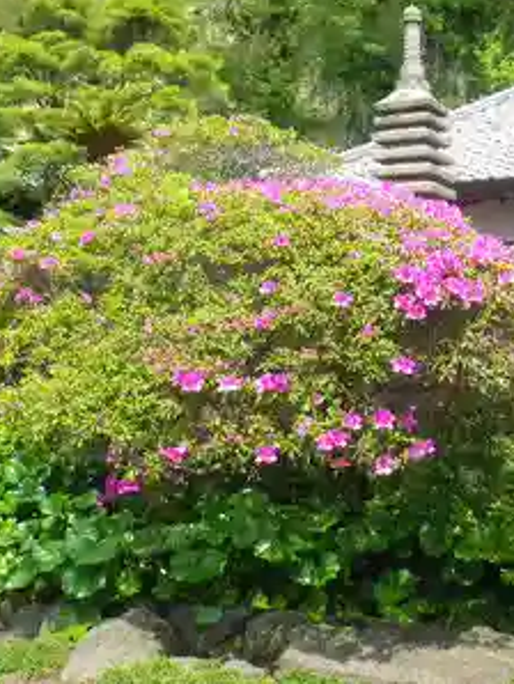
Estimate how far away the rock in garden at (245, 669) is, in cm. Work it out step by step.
Edge pixels: (223, 661), (265, 676)
True size: about 20.3 cm
Size in the image = sqrt((265 - 223)^2 + (676 - 661)^2) = 45 px
Focal length: about 1010 px
Depth = focal length * true size / size in the image = 1010 * 20.3 / 45 = 455.6 cm
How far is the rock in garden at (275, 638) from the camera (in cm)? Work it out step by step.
Edge pixels: (286, 611), (251, 663)
True size: about 30.7 cm
Size in the image = sqrt((286 - 251)^2 + (663 - 611)^2) = 63 px
Depth = focal length * true size / size in the image = 1010 * 30.7 / 63 = 492.2 cm
